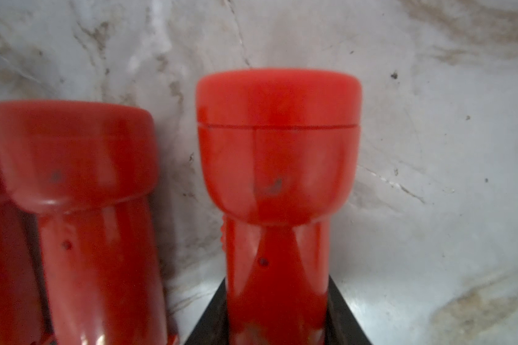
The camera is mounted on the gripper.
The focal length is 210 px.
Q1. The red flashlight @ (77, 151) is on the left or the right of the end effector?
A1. left

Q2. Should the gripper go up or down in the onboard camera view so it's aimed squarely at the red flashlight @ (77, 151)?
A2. up

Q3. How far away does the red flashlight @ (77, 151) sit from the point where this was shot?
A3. 6.5cm

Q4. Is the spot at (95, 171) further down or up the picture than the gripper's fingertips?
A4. up

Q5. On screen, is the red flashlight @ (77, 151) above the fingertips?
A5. yes

